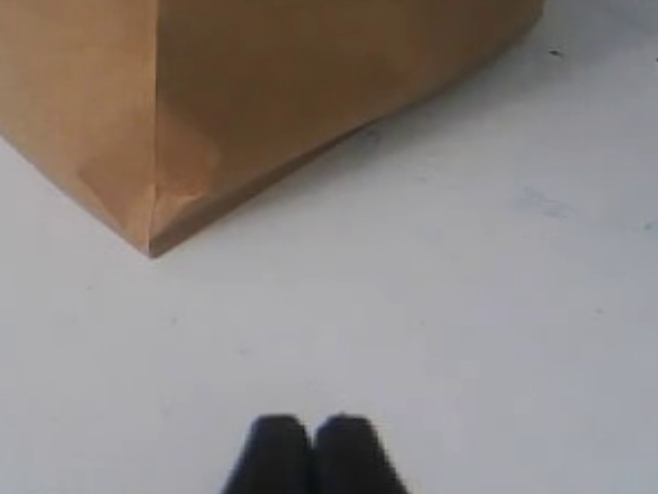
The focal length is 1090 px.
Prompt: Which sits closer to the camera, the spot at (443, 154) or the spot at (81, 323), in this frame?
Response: spot at (81, 323)

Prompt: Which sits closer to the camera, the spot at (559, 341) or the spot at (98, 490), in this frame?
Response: spot at (98, 490)

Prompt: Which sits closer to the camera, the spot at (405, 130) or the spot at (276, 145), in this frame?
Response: spot at (276, 145)

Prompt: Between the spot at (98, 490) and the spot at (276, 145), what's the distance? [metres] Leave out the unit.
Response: 0.114

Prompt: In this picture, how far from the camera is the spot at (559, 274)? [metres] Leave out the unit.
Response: 0.342

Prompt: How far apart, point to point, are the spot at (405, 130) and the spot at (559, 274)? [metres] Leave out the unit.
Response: 0.078

